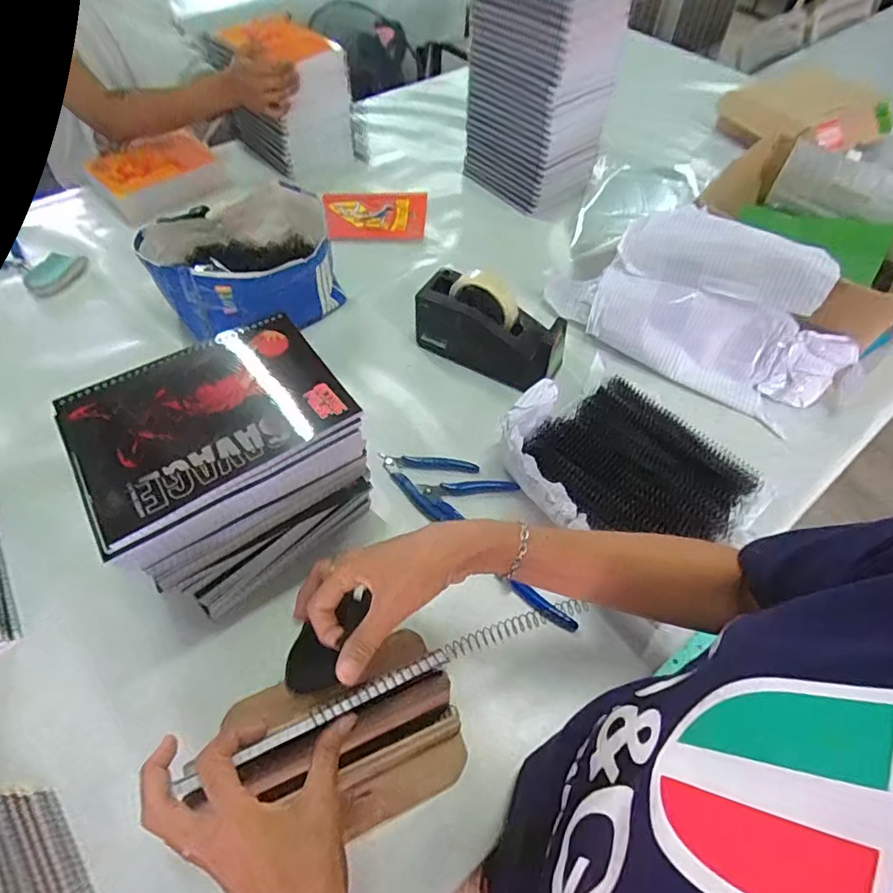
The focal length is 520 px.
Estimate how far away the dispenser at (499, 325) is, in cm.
70.9
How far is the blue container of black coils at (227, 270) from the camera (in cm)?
74.3
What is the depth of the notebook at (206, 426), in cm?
40.8
